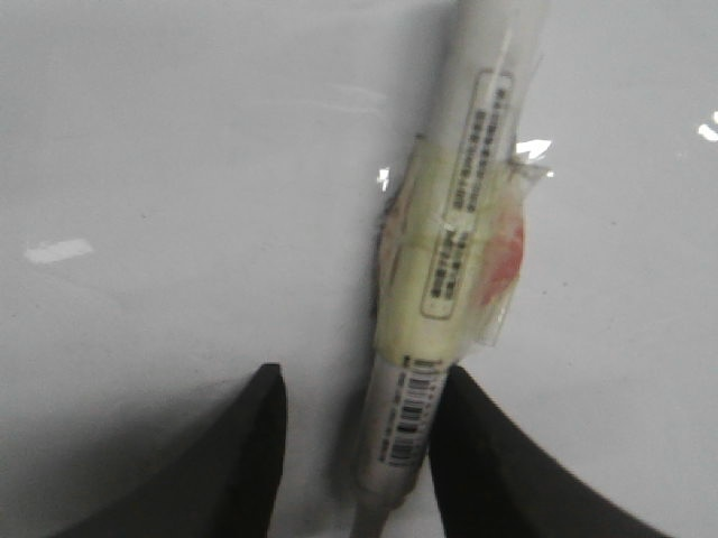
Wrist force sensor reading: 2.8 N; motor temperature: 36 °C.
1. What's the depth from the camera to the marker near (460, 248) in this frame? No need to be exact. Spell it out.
ten centimetres
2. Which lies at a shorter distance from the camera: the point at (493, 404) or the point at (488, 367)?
the point at (493, 404)
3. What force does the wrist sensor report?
2.8 N
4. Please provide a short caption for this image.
Pale marker-like object near gripper fingers
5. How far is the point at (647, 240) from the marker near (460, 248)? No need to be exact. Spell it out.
six centimetres
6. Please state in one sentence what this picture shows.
The picture shows a pale, slender, marker-like object with dark markings along its side, positioned near two dark gripper fingers against a glossy, whitish-grey surface.
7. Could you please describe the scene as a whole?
A blurry close-up shows a pale, elongated object with a row of dark markings, and something with a red patch is visible behind it. The background is a smooth, light grey surface with several bright reflections. Two dark gripper fingers extend into view from the bottom edge.
